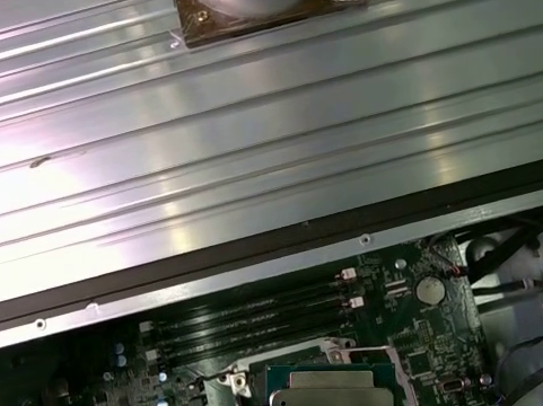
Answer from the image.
farther object (the surface at (101, 361) | the surface at (38, 232)) ... The surface at (38, 232)
larger camera distance the surface at (296, 340) or the surface at (299, 45) ... The surface at (299, 45)
the surface at (346, 70) to the surface at (101, 361) straight line ... 299 millimeters
3D dist the surface at (149, 195) to the surface at (154, 133) ... 53 millimeters
the surface at (346, 70) depth value ... 377 millimeters
